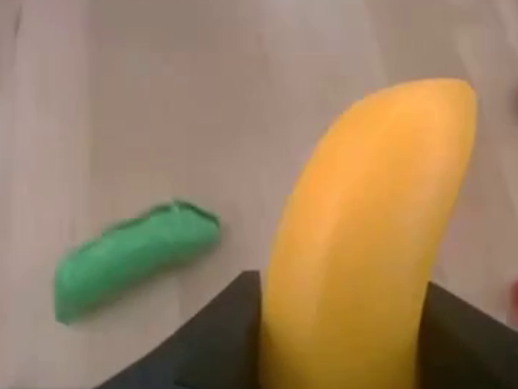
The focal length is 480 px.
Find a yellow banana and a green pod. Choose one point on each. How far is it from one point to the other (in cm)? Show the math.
Yellow banana: pixel (370, 204), depth ≈ 8.1 cm
Green pod: pixel (159, 239), depth ≈ 24.5 cm
Gap across the image ≈ 8.1 cm
Depth gap = 24.5 - 8.1 = 16.4 cm
Straight-line distance = √(gap across the image² + depth gap²) = √(8.1² + 16.4²) = 18.3 cm
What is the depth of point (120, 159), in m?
0.294
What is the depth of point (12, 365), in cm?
25.1
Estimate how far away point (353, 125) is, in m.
0.089
